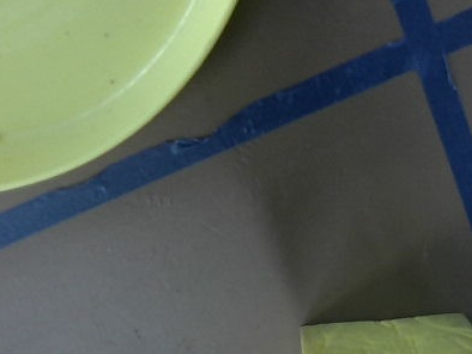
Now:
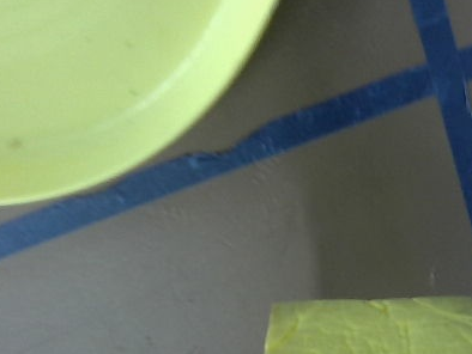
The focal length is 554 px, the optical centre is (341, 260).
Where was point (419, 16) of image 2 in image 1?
out of view
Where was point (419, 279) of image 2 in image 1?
[411, 260]
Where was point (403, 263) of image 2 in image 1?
[392, 244]
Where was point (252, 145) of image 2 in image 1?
[232, 128]
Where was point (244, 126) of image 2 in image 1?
[224, 109]
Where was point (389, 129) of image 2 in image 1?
[371, 107]
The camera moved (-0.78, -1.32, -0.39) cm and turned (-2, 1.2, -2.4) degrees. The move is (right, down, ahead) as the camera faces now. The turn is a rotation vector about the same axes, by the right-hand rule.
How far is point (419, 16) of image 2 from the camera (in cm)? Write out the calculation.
In image 1: out of view, so can't triangulate
Estimated depth ≈ 17.5 cm
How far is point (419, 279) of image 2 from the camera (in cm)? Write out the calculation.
In image 1: (411, 260)
Lens distortion: small
With the camera's turn undone = (411, 260) rotated by (2, -1.2, 2.4) degrees = (400, 243)
Parallax in y = 243 − 279 = -36 px
Pixels from centre = 243 − 260 = -17 px
Depth = (focal length × move down − pixels from centre × move ahead) ÷ parallax = (554 × (-1.32) − (-17) × (-0.39)) ÷ (-36) = (-731.28 − 6.63) ÷ (-36) = -737.91 ÷ (-36) = 20.5 cm
